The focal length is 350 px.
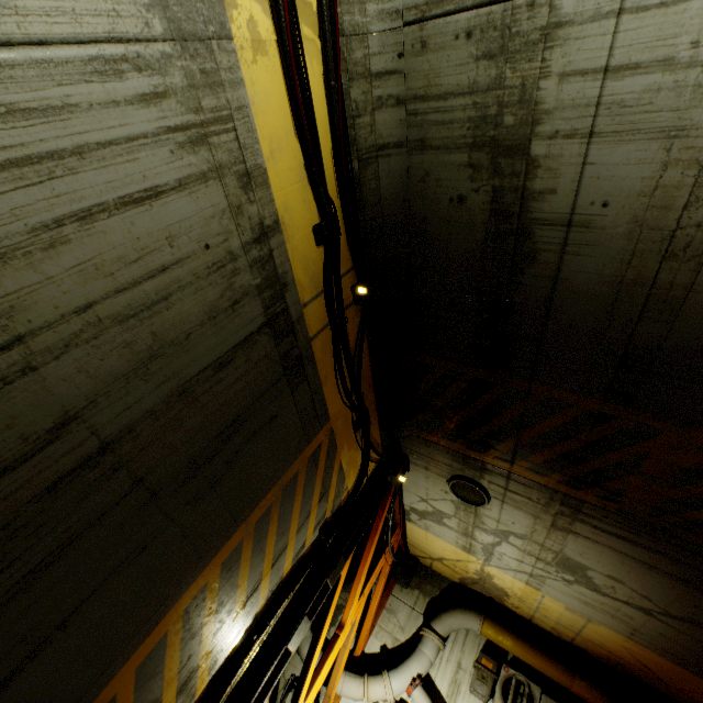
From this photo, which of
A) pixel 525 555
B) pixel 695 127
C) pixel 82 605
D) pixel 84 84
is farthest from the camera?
pixel 525 555

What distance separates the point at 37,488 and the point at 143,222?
1735 mm

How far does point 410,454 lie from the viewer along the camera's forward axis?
7.48 metres

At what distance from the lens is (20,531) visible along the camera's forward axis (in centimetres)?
208

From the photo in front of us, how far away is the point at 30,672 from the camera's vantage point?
232 centimetres

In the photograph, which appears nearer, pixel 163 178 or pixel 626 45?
pixel 163 178

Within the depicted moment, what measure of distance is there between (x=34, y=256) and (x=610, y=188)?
433 cm

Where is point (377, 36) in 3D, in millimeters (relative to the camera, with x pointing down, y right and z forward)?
(-3051, 250, 3408)

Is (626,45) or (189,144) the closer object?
(189,144)

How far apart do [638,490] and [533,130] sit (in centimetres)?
486

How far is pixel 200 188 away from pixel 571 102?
124 inches

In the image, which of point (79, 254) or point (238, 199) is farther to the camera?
point (238, 199)

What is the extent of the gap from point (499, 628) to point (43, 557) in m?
10.0

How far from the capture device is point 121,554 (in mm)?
2668

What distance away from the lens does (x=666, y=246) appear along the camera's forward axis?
3.20 meters

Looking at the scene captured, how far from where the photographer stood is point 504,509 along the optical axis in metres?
6.78

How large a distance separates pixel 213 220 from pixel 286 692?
1066 cm

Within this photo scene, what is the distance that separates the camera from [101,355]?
222cm

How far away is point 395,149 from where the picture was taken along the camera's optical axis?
398 cm

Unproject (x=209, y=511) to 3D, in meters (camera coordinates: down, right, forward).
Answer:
(1.51, -1.34, 3.32)

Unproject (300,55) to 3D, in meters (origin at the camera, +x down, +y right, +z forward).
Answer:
(-2.39, -0.41, 2.84)

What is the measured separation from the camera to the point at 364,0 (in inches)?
128

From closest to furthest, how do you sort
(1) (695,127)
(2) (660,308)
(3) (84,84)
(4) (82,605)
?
(3) (84,84), (4) (82,605), (1) (695,127), (2) (660,308)
